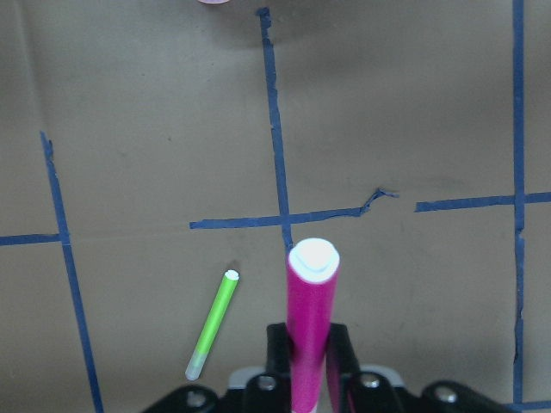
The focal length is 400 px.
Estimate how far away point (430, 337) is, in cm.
43.4
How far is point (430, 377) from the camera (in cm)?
44.2
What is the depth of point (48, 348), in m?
0.455
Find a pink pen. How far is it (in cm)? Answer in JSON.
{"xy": [312, 261], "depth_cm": 12.1}
